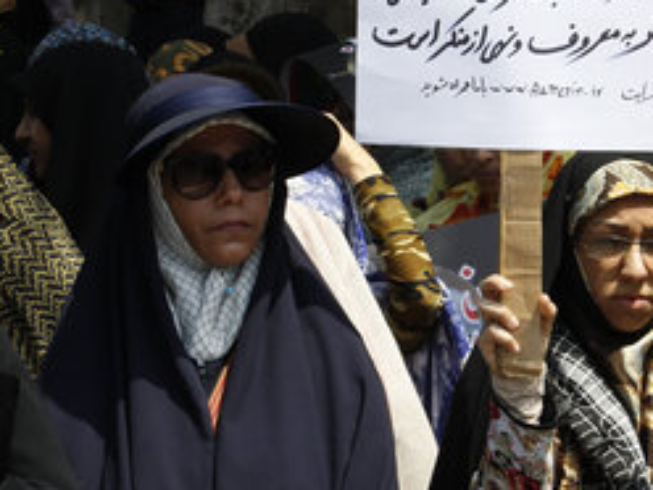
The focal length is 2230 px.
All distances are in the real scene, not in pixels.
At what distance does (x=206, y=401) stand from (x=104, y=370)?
191 mm

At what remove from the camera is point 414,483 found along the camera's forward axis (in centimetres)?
452

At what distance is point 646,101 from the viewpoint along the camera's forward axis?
12.7 ft

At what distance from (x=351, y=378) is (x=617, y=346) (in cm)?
48

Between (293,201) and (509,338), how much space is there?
4.07ft

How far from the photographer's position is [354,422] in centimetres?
390

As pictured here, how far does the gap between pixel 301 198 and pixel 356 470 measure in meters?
1.17

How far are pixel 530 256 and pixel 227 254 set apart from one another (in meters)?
0.54

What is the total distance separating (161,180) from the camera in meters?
3.98

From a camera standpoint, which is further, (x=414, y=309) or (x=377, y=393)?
(x=414, y=309)

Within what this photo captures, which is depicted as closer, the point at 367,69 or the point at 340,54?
the point at 367,69

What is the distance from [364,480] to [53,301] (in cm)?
102

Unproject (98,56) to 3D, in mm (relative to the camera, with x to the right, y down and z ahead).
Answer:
(-562, -466, 5544)

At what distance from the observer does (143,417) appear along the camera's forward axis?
379 cm

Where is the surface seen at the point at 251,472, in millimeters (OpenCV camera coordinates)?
(-127, 386, 3792)

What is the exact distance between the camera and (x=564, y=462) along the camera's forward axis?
12.9ft

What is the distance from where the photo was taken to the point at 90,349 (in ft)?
12.8

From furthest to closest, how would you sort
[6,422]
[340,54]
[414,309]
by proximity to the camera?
[340,54], [414,309], [6,422]

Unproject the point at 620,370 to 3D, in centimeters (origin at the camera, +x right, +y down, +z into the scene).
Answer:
(53, 22, 398)

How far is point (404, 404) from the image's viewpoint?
4.54m

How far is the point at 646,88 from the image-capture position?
12.7 ft

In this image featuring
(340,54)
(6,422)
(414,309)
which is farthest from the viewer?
(340,54)

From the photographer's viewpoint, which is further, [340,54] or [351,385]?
[340,54]
